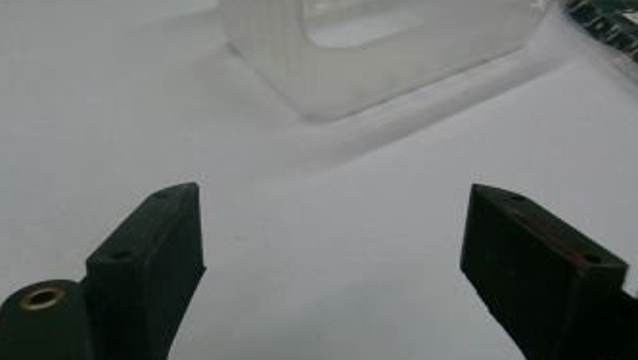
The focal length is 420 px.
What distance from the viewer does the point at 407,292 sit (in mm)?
180

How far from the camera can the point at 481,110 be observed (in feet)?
0.909

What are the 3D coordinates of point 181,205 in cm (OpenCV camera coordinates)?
(-2.9, 0.6, 8.7)

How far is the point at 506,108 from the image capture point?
0.282 metres

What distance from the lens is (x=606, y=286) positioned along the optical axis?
70mm

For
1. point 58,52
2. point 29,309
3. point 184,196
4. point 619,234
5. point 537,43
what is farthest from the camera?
point 537,43

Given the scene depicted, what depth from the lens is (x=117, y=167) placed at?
217mm

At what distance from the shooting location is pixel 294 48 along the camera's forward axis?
0.725 feet

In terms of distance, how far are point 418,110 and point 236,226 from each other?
0.472ft

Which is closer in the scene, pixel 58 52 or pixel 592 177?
pixel 592 177

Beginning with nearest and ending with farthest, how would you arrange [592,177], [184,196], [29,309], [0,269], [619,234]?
1. [29,309]
2. [184,196]
3. [0,269]
4. [619,234]
5. [592,177]

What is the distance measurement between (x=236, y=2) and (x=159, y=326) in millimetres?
233

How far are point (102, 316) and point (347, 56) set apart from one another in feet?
0.597

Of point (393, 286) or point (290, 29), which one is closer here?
point (393, 286)

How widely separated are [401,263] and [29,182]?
19.0cm

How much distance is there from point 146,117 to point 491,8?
0.224 meters

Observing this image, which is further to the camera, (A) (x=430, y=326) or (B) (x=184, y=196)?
(A) (x=430, y=326)

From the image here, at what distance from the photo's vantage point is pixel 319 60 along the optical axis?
0.706ft

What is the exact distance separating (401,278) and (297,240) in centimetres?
4.9

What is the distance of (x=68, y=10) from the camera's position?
0.333 metres

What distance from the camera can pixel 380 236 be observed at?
19.9 cm

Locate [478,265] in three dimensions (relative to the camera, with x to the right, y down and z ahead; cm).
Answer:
(3.7, 2.0, 9.8)

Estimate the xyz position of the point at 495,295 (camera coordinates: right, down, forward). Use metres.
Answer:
(0.038, 0.025, 0.091)
